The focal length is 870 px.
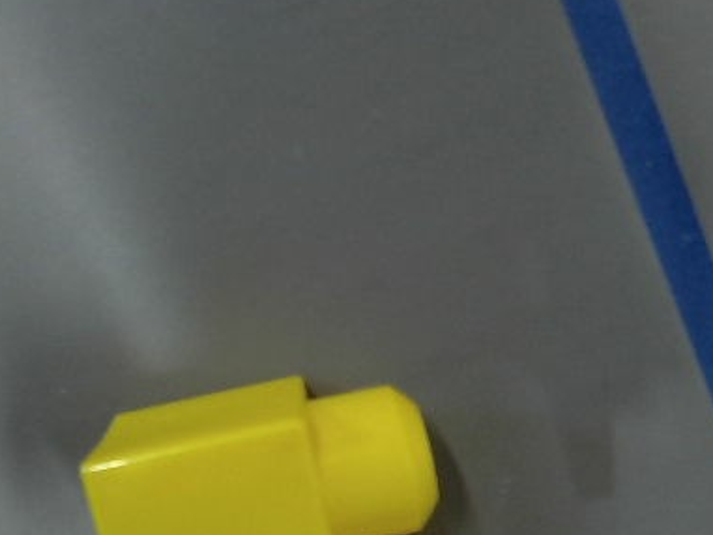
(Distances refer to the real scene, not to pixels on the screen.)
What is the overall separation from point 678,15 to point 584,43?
0.062 ft

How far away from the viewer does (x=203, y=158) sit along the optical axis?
166mm

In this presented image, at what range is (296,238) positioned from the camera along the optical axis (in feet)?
0.554

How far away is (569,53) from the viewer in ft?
0.549

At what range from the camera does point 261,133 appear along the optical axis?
0.544 ft

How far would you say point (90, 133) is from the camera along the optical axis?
0.538ft

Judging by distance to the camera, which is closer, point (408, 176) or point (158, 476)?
point (158, 476)

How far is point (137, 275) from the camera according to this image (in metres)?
0.168

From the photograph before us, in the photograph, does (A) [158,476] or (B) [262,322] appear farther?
(B) [262,322]

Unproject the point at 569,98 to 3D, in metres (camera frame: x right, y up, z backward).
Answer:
(0.041, 0.033, -0.168)

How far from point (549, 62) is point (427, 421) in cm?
7.4

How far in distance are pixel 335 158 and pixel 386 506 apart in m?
0.066

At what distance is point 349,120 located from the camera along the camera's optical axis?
16.6 cm

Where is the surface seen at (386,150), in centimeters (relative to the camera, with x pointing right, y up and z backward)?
(0.6, 2.2, -16.7)

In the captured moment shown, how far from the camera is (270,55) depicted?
164 mm

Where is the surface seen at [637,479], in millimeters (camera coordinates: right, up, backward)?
(58, -44, -178)

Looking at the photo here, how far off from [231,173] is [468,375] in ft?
0.202

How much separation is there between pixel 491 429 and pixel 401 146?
6.0 centimetres

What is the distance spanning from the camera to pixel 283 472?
14.2 cm

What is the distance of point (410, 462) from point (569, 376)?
0.044 metres
